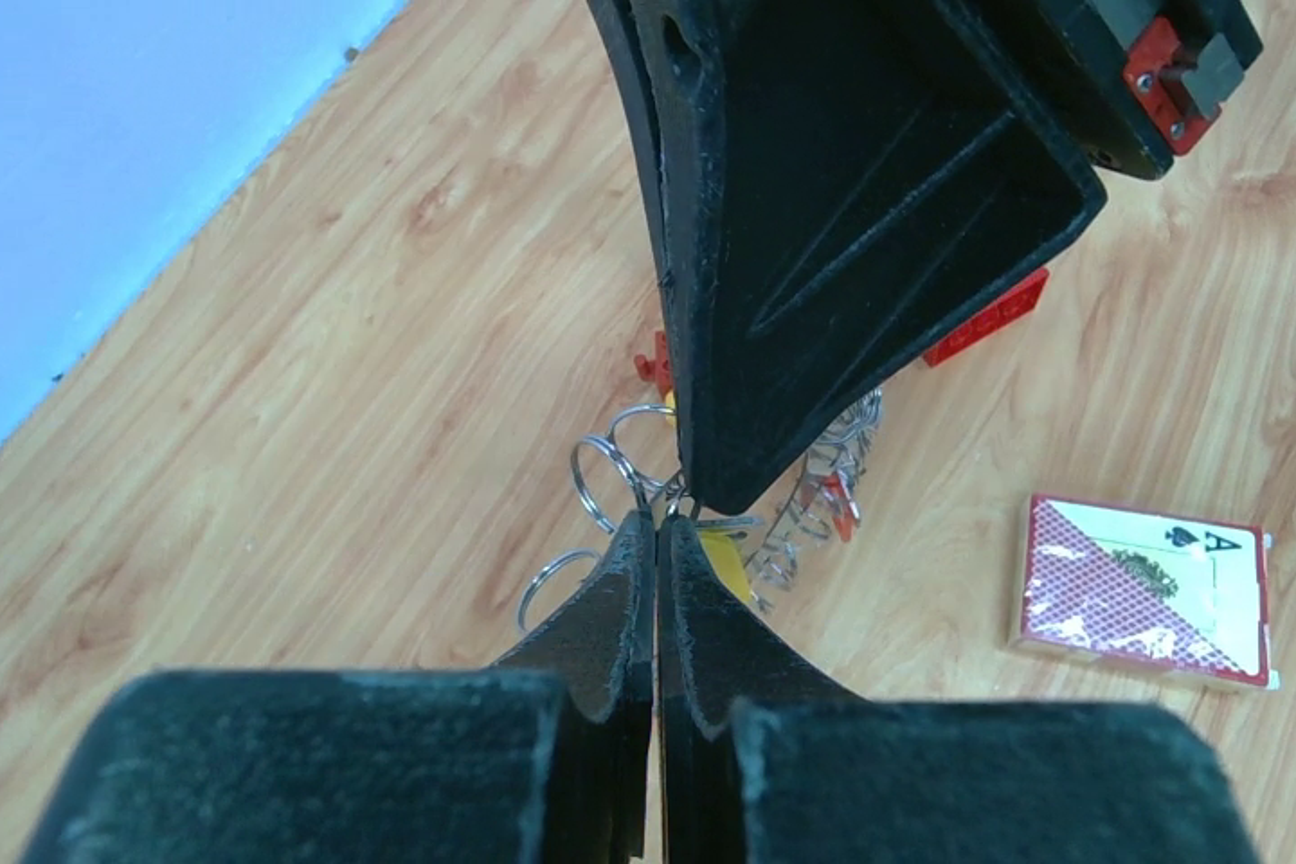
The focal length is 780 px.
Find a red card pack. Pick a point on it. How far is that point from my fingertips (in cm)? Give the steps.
Where the fingertips would meet: at (658, 530), depth ~ 14.9 cm
Red card pack: at (1142, 598), depth ~ 31.5 cm
Forward = object depth - fingertip depth = 31.5 - 14.9 = 16.6 cm
Right of the fingertips ~ 19.6 cm
Down from the fingertips ~ 4.8 cm
Total distance = sqrt(forward**2 + right**2 + down**2) = sqrt(16.6**2 + 19.6**2 + 4.8**2) = 26.1 cm
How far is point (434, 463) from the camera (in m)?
0.425
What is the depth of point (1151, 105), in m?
0.097
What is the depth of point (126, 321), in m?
0.510
